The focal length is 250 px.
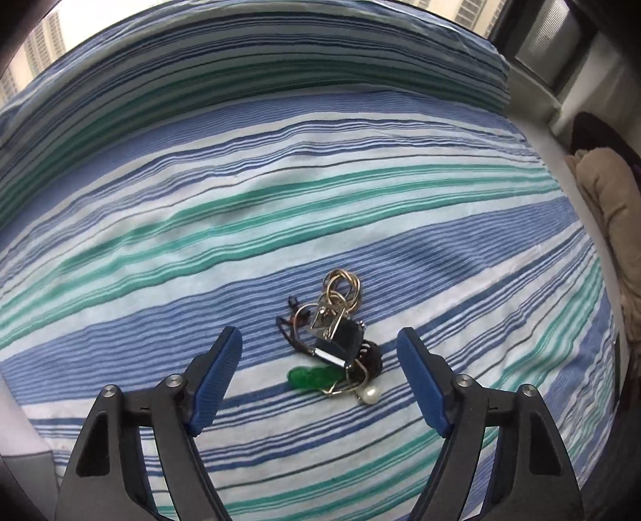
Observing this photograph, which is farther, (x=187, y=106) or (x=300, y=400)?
(x=187, y=106)

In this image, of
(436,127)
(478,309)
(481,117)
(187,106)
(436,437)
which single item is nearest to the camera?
(436,437)

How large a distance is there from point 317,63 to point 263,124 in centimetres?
11.3

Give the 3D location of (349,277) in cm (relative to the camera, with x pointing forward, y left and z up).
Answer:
(15.0, -1.9, -0.8)

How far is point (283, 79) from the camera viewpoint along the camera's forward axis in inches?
8.59

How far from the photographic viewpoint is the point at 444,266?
165mm

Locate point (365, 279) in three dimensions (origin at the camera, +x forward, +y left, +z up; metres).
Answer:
(0.155, -0.030, -0.010)

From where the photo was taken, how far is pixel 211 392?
0.239 feet

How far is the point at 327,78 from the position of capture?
0.232m

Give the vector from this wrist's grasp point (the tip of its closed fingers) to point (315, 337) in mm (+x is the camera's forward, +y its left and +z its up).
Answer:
(7, 2, -7)

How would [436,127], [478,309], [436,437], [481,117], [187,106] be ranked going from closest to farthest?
1. [436,437]
2. [478,309]
3. [187,106]
4. [436,127]
5. [481,117]

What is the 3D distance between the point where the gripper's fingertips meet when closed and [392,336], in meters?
0.049

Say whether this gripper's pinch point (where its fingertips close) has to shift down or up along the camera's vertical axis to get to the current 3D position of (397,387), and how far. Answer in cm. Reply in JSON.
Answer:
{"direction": "down", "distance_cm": 4.0}

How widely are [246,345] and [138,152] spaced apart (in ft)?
0.667

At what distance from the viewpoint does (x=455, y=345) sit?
5.75 inches

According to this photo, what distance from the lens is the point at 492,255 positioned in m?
0.179

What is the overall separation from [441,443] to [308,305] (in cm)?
13.4

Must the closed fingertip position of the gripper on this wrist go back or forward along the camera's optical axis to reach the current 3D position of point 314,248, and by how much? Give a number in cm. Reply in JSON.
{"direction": "forward", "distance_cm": 2.8}

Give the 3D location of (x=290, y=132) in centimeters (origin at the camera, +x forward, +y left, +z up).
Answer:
(19.5, 2.4, 11.6)

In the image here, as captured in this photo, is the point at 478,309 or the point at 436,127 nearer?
the point at 478,309

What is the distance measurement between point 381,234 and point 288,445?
0.149m

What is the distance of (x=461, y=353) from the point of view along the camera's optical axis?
0.144 meters

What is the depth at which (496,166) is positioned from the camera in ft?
0.776

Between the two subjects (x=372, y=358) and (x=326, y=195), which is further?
(x=326, y=195)

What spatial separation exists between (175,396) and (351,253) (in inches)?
5.15

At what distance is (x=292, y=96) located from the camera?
220mm

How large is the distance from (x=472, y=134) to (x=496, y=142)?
5.8 cm
